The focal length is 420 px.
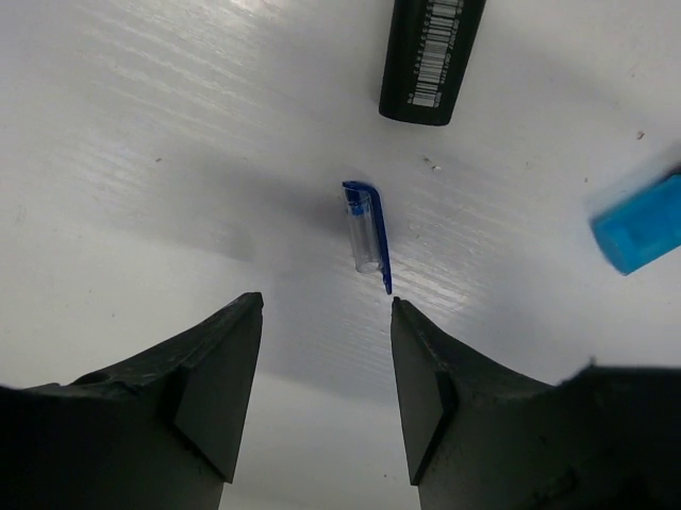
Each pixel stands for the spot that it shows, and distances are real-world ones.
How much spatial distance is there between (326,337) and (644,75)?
0.501ft

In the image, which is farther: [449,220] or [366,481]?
[366,481]

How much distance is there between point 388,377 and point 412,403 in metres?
0.101

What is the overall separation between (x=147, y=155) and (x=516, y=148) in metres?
0.130

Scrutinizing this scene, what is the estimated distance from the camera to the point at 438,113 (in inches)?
5.19

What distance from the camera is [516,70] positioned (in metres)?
0.138

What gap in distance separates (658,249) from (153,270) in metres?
0.194

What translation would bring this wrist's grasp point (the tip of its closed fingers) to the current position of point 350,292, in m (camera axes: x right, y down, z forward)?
(0.010, -0.003, 0.024)

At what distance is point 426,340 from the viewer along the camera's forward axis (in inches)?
3.89

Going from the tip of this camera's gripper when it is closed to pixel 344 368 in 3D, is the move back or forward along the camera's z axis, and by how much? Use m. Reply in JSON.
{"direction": "forward", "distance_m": 0.043}

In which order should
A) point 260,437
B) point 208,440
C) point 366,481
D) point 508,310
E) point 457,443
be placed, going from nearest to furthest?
point 457,443, point 208,440, point 508,310, point 260,437, point 366,481

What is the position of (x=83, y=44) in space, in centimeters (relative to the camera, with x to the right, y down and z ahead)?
(-7.9, -6.6, 12.7)

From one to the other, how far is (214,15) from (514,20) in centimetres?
9.4

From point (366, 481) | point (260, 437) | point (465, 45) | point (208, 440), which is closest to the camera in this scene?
point (208, 440)

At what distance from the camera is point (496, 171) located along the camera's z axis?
0.154 meters

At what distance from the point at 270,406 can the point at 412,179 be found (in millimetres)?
126

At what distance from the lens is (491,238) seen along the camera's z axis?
6.54 inches

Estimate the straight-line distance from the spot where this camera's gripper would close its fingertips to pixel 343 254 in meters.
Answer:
0.025

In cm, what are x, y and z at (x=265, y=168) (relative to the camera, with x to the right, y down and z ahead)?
(-2.7, -3.2, 14.8)

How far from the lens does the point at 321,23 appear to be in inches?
5.05

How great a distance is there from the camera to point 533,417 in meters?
0.044

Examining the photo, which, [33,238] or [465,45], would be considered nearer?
[465,45]

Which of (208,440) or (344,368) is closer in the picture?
(208,440)

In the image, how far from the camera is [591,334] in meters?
0.192

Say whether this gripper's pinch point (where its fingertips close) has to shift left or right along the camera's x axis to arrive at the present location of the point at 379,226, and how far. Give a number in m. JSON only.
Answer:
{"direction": "right", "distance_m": 0.021}

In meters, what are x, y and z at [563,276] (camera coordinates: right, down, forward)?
(0.095, 0.008, 0.177)

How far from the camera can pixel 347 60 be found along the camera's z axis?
13.3 cm
